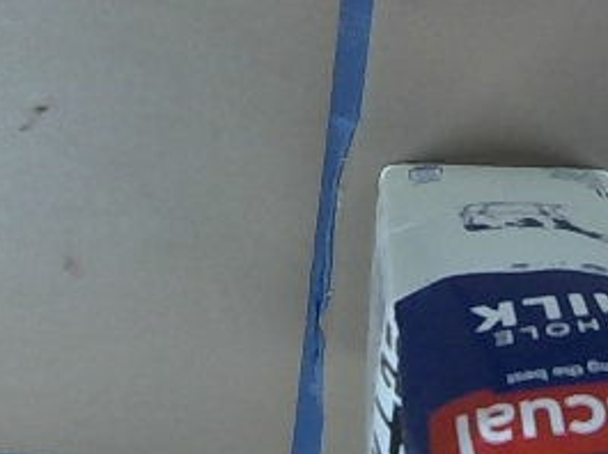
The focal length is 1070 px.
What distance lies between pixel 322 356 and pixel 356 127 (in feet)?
0.27

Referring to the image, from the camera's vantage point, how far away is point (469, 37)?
32.2 cm

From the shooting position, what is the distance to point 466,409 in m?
0.19

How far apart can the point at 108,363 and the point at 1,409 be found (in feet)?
0.13

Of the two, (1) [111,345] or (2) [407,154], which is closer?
(2) [407,154]

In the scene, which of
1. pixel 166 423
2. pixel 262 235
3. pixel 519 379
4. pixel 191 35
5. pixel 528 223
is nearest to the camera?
pixel 519 379

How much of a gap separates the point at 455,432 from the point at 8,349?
22.4cm

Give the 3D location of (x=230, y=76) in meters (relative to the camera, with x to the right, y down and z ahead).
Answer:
(-0.022, -0.046, 0.333)

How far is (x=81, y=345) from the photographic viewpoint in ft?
1.22

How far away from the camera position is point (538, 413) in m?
0.19

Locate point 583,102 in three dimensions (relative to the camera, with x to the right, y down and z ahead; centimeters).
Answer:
(8.8, -3.9, 32.7)

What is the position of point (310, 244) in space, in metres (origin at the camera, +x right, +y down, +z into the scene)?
(0.002, 0.006, 0.352)

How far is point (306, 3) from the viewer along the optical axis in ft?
1.06

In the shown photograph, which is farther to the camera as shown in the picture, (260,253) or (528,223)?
(260,253)

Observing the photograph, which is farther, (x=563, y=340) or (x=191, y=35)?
(x=191, y=35)

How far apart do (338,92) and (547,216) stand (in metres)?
0.09

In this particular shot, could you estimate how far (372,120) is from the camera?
13.18 inches

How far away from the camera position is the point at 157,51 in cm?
33.3

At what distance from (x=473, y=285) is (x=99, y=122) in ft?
0.51

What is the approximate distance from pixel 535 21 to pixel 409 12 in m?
0.04

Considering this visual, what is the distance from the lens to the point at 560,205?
27.9 cm

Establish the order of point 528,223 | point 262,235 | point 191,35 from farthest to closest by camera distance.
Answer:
1. point 262,235
2. point 191,35
3. point 528,223

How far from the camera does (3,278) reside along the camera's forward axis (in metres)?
0.36
